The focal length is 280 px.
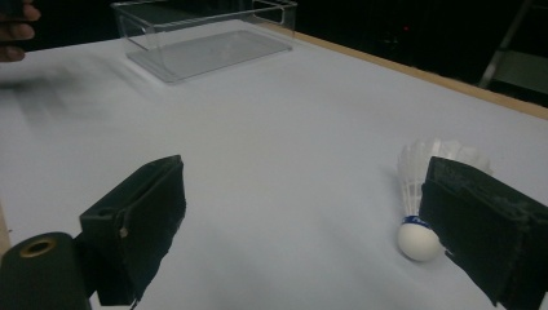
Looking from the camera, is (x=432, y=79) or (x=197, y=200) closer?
(x=197, y=200)

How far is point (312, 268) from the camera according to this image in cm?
18.0

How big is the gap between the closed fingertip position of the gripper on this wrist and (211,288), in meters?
0.103

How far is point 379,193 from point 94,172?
24.4cm

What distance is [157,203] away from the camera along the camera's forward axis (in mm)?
73

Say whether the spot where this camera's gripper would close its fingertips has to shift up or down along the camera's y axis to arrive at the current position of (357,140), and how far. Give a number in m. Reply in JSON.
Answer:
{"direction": "up", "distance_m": 0.022}

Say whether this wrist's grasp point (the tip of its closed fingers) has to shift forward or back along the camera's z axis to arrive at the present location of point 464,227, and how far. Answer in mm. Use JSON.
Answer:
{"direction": "back", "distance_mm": 43}

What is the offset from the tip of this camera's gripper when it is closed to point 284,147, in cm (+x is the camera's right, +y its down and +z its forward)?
(0.3, -1.3, 16.8)

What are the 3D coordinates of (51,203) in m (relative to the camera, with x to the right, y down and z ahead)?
(-0.171, 0.038, 0.214)

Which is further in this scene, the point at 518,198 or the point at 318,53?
the point at 318,53

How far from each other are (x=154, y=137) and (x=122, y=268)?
24.5cm

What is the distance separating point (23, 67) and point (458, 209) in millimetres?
555

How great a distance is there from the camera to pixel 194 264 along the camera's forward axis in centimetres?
18.0

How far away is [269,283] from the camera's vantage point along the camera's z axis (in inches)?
6.75

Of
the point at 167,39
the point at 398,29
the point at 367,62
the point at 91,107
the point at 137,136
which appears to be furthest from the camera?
the point at 398,29

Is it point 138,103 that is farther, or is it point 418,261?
point 138,103

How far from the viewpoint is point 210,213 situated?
0.695 ft

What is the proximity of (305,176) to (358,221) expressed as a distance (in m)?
0.061

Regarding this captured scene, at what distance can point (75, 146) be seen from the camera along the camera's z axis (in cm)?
27.0

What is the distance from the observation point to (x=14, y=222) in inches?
7.87

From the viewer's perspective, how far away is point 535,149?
29.5cm

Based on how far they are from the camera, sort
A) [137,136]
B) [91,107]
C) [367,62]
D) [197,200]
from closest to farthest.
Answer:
[197,200] < [137,136] < [91,107] < [367,62]

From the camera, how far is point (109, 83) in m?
0.381

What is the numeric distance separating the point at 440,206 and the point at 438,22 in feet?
6.090

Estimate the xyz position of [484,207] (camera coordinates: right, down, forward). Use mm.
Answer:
(48, 12, 64)

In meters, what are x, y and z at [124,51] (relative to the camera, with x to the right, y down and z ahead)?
(-0.241, -0.168, 0.452)

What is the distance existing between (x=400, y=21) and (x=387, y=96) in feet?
5.087
